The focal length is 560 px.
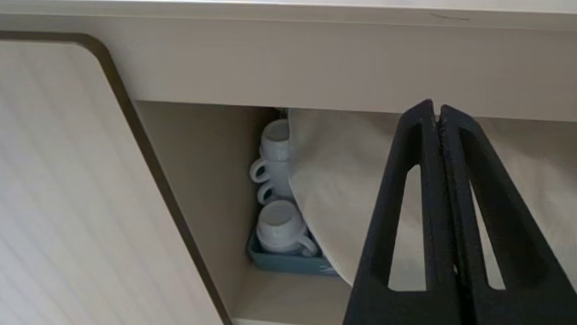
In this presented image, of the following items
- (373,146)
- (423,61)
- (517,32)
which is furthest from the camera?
(373,146)

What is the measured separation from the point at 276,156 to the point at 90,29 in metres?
0.357

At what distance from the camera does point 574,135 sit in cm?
65.0

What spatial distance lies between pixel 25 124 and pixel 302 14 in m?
0.318

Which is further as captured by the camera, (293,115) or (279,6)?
(293,115)

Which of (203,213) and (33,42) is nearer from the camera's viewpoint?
(33,42)

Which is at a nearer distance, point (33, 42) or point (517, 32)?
point (517, 32)

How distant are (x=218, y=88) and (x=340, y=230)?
0.312 meters

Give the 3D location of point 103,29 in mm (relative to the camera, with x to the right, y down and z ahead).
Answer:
(-150, -111, 493)

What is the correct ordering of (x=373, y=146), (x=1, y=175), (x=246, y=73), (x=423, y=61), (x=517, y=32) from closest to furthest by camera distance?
(x=517, y=32) → (x=423, y=61) → (x=246, y=73) → (x=1, y=175) → (x=373, y=146)

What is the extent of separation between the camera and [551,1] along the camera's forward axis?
37.2 centimetres

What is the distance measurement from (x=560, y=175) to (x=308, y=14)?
15.43 inches

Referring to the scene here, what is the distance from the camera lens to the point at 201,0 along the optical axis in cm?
44.0

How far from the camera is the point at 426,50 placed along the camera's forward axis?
1.355 feet

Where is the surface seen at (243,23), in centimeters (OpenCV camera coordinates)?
(-3.3, -10.9, 44.2)

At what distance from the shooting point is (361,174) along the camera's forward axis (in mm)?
729

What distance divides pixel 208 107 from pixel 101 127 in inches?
6.26

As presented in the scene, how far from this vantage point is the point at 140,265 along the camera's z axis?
28.62 inches

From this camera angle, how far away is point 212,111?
70.6 centimetres

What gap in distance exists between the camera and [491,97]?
0.427 metres

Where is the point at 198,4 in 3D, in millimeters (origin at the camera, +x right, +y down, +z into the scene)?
(-67, -122, 441)

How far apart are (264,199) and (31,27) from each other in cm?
42.4

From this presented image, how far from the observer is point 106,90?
522 millimetres
